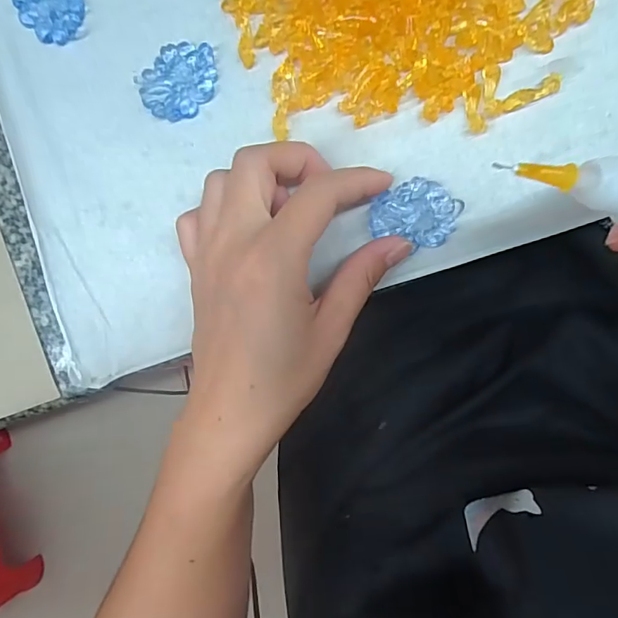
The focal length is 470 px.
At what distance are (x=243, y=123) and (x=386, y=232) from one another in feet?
0.28

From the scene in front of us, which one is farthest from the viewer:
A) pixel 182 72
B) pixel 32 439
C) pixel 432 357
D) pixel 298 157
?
pixel 32 439

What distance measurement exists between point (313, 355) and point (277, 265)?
0.04 metres

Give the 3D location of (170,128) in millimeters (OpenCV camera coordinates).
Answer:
(-65, -85, 224)

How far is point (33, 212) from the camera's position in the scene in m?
0.23

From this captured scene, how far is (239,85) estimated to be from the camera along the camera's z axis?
0.717 feet

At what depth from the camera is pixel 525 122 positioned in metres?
0.20

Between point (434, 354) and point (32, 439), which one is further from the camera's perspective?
point (32, 439)

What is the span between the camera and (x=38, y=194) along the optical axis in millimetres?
230

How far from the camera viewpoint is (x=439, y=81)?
0.659 feet

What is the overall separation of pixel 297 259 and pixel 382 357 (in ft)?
0.53

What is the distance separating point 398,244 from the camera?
0.653ft

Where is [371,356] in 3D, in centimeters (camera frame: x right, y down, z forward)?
(4.2, 3.2, 32.0)

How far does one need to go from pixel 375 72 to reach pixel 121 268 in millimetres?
147

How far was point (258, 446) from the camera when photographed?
0.603ft

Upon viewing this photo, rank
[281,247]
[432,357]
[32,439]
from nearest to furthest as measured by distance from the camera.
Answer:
[281,247] → [432,357] → [32,439]

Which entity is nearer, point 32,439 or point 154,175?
point 154,175

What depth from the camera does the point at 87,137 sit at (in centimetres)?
22.8

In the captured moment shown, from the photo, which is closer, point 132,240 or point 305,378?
point 305,378

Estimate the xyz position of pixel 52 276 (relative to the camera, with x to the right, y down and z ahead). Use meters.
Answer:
(-0.125, -0.016, 0.231)

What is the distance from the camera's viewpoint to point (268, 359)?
0.570 feet

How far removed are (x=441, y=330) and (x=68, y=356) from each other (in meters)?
0.23

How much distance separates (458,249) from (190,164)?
0.426 feet
